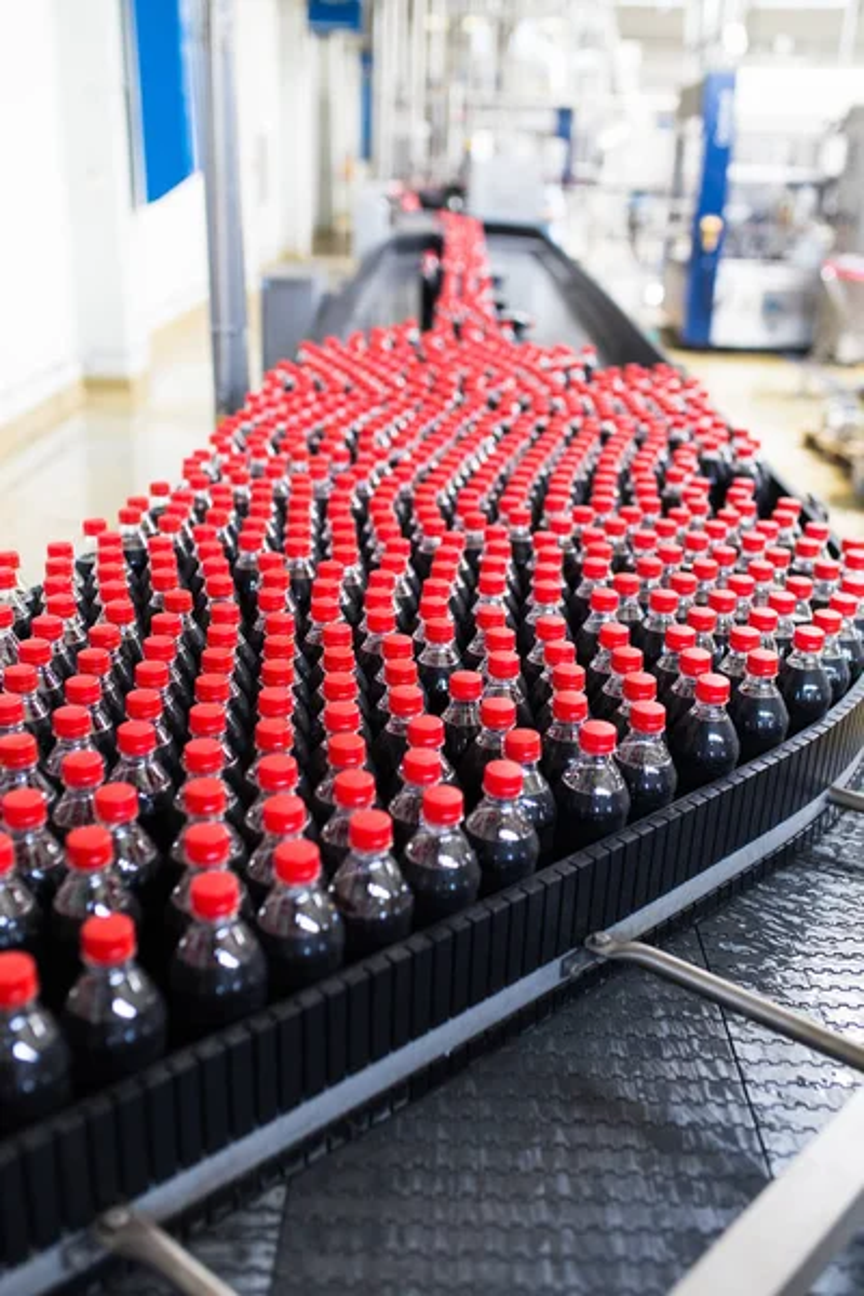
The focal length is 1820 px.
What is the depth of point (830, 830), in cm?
155.4
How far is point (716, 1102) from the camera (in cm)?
121.7
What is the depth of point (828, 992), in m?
1.327
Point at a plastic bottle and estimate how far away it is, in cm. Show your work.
Location: (113, 1007)
Edges: (111, 914), (113, 1083)
Span in the image = √((113 - 111)² + (1083 - 914)²) = 169 px
Actual span ≈ 9.8 cm
Depth = focal length × actual span / span in the image = 1820 × 9.8 / 169 = 105.5 cm
